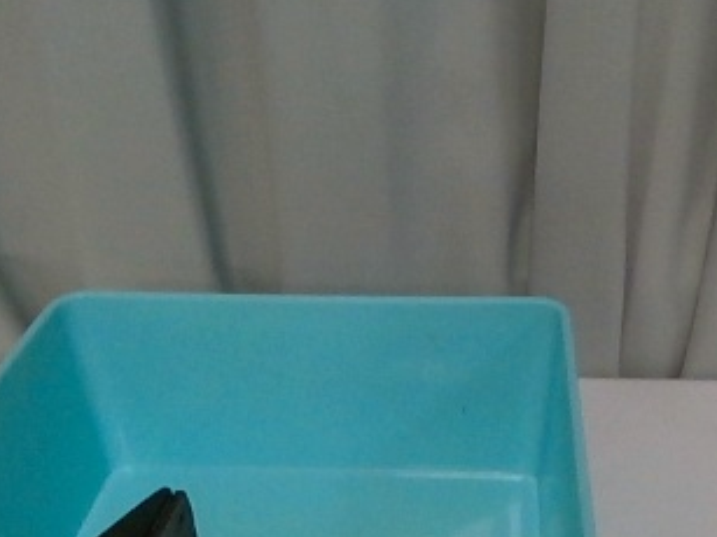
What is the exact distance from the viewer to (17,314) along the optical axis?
1.864ft

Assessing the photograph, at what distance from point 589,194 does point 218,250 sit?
202 mm

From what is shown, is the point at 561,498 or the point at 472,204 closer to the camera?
the point at 561,498

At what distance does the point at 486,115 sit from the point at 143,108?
16.5cm

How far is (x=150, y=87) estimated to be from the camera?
45.6cm

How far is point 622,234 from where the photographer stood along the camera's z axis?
470 millimetres

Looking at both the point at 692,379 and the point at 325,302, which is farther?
the point at 692,379

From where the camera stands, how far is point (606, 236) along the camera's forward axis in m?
0.473

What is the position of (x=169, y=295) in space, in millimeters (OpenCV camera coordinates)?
(-85, 13, 439)

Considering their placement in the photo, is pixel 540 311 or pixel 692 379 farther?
pixel 692 379

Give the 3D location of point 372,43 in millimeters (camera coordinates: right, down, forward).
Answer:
(8, -103, 433)

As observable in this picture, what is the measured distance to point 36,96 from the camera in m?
0.490

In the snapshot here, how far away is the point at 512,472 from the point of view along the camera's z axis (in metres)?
0.460

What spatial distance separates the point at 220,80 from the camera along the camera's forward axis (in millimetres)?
473

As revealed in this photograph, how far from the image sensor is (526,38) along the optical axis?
1.434 ft

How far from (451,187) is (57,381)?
0.688 feet

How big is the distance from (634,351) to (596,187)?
4.66 inches
